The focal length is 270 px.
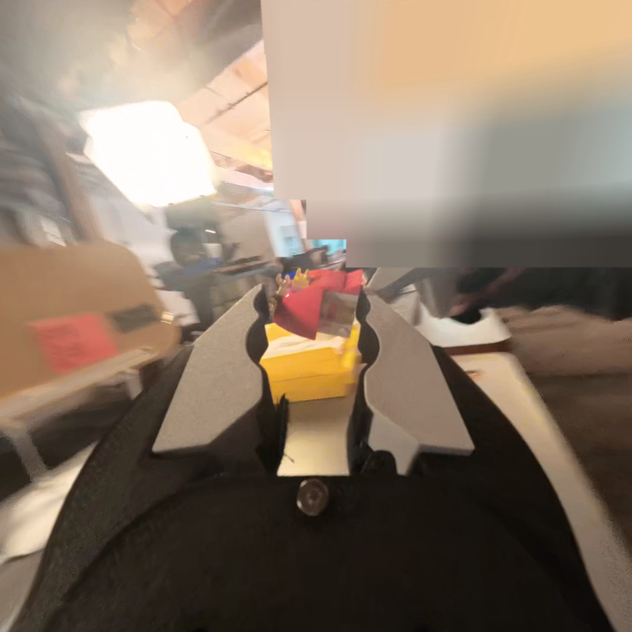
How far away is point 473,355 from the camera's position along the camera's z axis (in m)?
0.482

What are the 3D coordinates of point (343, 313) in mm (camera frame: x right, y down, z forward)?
(13, -1, 124)

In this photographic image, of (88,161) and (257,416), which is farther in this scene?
(88,161)

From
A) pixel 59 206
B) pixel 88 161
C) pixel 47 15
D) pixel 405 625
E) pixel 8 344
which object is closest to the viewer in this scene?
pixel 405 625

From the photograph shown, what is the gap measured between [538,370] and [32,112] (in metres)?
4.047

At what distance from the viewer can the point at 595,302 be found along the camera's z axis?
0.221 metres

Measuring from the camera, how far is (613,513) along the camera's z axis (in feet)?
2.481

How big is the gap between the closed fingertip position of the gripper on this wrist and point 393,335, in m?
0.065

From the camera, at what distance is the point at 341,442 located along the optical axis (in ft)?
1.158

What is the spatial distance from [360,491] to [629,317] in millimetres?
308

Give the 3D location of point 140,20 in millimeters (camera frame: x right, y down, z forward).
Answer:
(-1398, -2354, 2115)

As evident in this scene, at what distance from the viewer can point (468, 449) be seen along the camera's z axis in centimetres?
6.2

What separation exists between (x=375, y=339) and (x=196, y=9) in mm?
2937

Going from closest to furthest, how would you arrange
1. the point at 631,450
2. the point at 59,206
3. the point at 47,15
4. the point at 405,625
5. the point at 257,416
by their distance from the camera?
the point at 405,625
the point at 257,416
the point at 631,450
the point at 47,15
the point at 59,206

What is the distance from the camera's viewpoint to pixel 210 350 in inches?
3.56

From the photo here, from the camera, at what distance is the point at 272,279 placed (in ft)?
13.287

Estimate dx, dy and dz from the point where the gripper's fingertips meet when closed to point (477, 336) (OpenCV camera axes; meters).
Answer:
(0.322, 0.057, 0.377)

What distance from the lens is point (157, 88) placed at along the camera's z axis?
2217 mm

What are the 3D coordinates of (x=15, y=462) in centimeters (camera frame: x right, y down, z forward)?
(-252.2, 123.4, 222.6)

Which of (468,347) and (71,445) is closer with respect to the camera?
(468,347)

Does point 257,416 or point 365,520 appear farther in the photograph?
point 257,416

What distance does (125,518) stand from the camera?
0.050 meters

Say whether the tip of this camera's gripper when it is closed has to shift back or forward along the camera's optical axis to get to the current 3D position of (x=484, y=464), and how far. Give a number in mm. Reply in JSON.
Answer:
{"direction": "back", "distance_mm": 93}

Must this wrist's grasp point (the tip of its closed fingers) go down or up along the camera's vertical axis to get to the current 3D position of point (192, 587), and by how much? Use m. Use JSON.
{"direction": "down", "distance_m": 0.056}

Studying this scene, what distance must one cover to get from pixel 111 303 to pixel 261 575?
545 mm

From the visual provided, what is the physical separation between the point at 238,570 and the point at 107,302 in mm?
544

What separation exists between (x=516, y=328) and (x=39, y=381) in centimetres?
251.3
